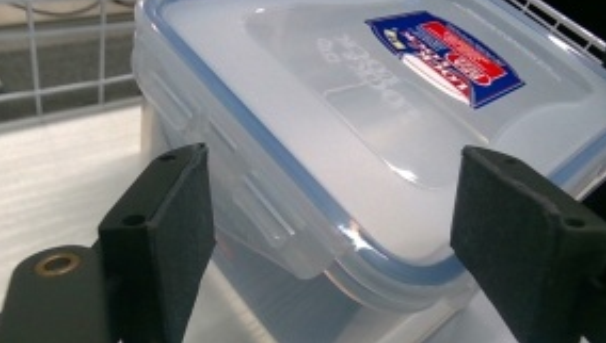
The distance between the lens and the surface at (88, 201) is 387mm.
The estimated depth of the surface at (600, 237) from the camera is 74mm.
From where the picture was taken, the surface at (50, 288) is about 67mm away.
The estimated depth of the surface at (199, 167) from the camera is 103mm.
